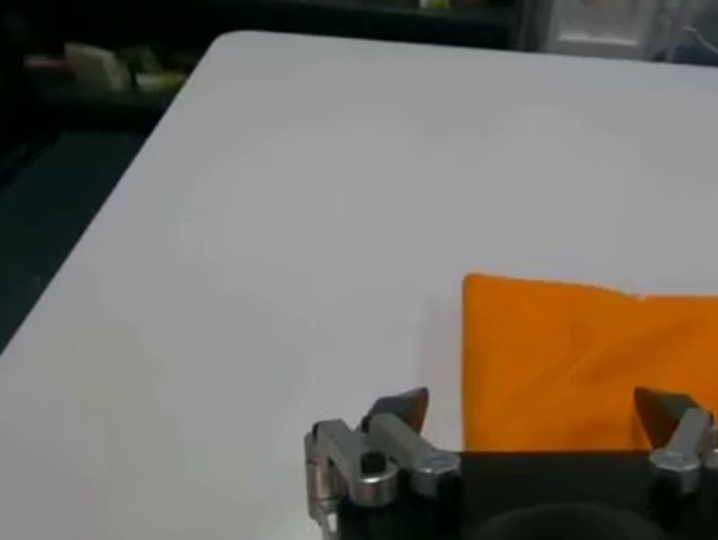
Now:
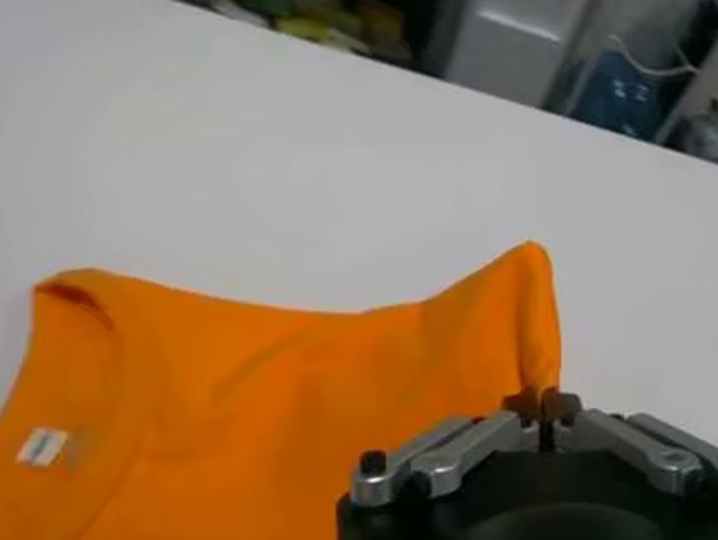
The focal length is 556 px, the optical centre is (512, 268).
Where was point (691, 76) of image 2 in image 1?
out of view
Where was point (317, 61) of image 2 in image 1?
[527, 64]
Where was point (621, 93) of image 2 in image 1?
hidden
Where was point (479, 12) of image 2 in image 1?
[558, 37]
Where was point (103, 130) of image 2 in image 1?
[409, 142]
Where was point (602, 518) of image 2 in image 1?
on the gripper
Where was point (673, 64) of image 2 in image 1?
out of view
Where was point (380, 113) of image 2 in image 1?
[600, 93]
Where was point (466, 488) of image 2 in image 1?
on the gripper
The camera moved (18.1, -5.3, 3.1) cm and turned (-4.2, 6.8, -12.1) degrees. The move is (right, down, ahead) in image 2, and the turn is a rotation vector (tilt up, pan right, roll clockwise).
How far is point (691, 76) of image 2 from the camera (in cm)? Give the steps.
Same point in image 1: out of view, so can't triangulate
Estimated depth ≈ 172.3 cm
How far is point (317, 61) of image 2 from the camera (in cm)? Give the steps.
Same point in image 1: (527, 64)
Lens distortion: small
Without the rotation = (527, 64) rotated by (4.2, -6.8, 12.1) degrees = (509, 18)
Shift in x = 509 - 317 = 192 px
Pixels from centre = 509 - 512 = -3 px
Depth = (focal length * move right - pixels from centre * move ahead) / shift = (556 * 18.1 - (-3) * 3.1) / 192 = (10063.6 - (-9.3)) / 192 = 10072.9 / 192 = 52.5 cm
